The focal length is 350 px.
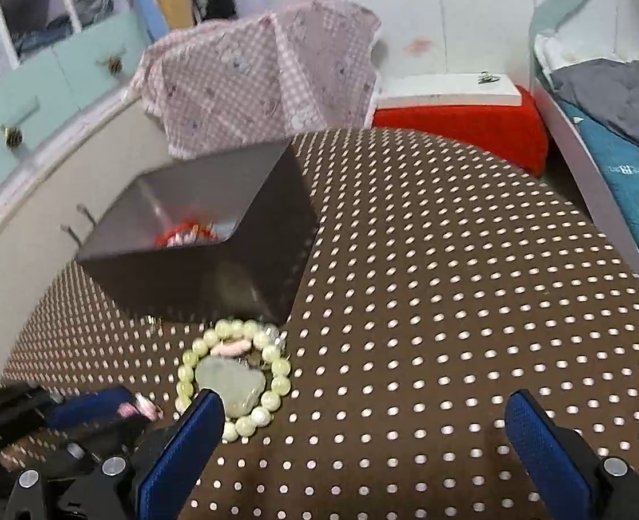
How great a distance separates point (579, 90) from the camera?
0.820 meters

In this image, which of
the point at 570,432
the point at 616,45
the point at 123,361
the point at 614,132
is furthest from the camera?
the point at 616,45

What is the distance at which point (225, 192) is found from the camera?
255mm

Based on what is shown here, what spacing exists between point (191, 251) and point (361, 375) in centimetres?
10.0

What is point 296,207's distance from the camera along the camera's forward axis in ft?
0.695

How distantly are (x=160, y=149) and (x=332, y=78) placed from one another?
57.8 centimetres

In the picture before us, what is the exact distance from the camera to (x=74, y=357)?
23.3 centimetres

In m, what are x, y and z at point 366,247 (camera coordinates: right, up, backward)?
(0.030, 0.008, -0.221)

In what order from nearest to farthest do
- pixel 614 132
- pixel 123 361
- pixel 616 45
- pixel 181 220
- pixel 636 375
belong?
pixel 636 375 → pixel 123 361 → pixel 181 220 → pixel 614 132 → pixel 616 45

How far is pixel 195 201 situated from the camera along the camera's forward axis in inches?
10.49

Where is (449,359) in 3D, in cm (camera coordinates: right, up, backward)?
(6.1, -4.7, -15.3)

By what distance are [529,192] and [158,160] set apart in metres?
1.045

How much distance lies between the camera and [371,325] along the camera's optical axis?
181 mm

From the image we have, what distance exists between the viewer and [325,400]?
0.157 metres

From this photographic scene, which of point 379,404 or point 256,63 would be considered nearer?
point 379,404

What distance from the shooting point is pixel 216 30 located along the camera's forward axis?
0.886 meters

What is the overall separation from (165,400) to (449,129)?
50.80 inches

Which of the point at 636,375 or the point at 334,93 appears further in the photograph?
the point at 334,93

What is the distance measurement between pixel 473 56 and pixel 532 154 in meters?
0.509

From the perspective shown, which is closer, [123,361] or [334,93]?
[123,361]

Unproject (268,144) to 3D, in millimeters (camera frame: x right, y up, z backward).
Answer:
(-33, 74, -216)

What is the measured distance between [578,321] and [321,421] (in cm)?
13.9

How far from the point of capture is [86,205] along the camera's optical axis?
75.9 centimetres
